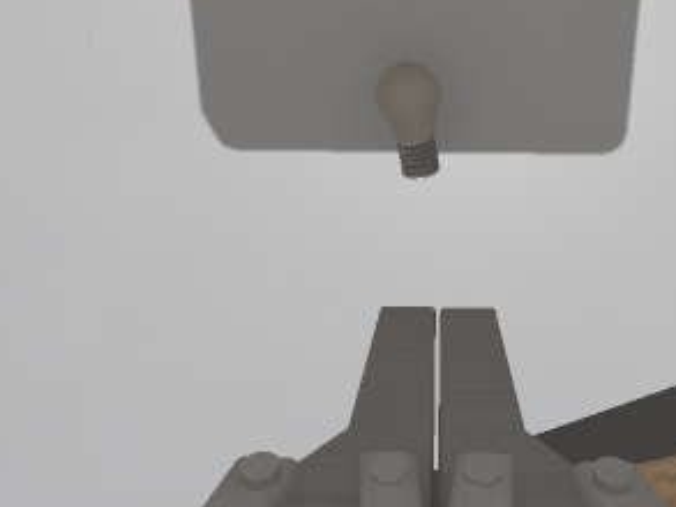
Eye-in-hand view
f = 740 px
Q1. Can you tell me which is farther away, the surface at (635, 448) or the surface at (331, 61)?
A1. In terms of distance to the camera, between the surface at (635, 448) and the surface at (331, 61) the larger belongs to the surface at (635, 448).

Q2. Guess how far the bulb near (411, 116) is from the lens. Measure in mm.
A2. The bulb near (411, 116) sits 205 millimetres from the camera.

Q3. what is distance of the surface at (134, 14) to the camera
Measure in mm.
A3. The image puts the surface at (134, 14) at a depth of 221 millimetres.

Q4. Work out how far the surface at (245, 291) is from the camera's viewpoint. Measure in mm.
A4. The camera is separated from the surface at (245, 291) by 261 millimetres.

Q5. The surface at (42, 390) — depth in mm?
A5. Measured from the camera, the surface at (42, 390) is 291 millimetres away.

